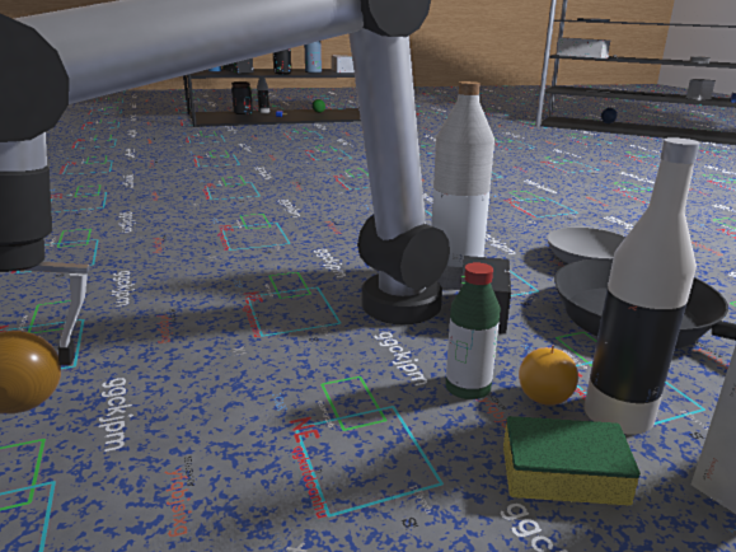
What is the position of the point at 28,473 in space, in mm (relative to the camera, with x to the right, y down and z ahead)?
(-314, 184, 556)

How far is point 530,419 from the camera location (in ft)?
1.839

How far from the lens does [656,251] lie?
524 mm

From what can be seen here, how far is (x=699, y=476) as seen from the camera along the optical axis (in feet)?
1.697

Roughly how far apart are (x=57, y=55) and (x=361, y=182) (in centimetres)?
108.2

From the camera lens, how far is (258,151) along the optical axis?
1.839 meters

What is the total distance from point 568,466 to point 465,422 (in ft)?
0.454

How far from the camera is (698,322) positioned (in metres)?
0.817

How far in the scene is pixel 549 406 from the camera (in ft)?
2.108

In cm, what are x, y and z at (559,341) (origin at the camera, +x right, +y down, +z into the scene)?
(26.3, 8.9, 77.5)

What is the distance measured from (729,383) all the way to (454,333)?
26.9cm

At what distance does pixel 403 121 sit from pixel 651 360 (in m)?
0.394

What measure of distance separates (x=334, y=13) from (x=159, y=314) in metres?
0.480

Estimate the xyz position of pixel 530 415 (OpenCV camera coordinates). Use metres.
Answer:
(0.181, 0.154, 0.628)

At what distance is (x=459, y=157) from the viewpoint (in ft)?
2.760

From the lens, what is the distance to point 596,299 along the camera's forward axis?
886 mm

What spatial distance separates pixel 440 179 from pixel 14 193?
0.554 metres

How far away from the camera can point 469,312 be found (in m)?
0.615
